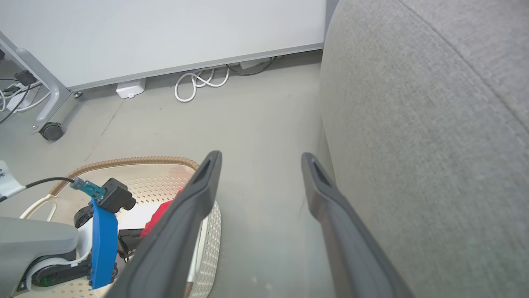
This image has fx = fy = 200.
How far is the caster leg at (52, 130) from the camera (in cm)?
65.0
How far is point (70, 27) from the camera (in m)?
0.539
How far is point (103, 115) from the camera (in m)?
0.692
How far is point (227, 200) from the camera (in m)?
0.444
